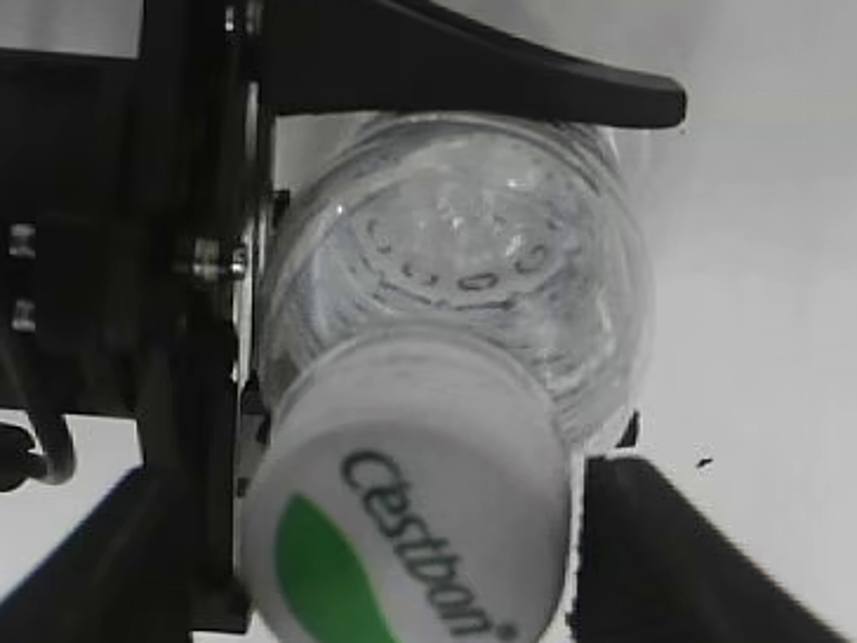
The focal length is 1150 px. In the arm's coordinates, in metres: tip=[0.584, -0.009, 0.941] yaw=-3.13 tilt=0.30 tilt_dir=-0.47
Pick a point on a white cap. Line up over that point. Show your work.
White cap: pixel (399, 545)
Where the gripper would land: (387, 547)
Error right in the picture: about 0.004 m
Error up in the picture: about 0.008 m
Picture right, in the arm's axes = (cos(yaw), sin(yaw)) = (cos(-3.13), sin(-3.13)) = (-1.000, -0.012)
Picture up, in the arm's axes = (-sin(yaw), cos(yaw)) = (0.012, -1.000)
Move = error right * picture right + error up * picture up = 0.004 * (-1.000, -0.012) + 0.008 * (0.012, -1.000) = (-0.004, -0.008) m
Target = tip + move = (0.584, -0.009) + (-0.004, -0.008) = (0.580, -0.017) m
Distance to move = sqrt((-0.004)^2 + (-0.008)^2) = 0.009 m
Lined up already (within 0.02 m)? 0.009 < 0.02, so yes
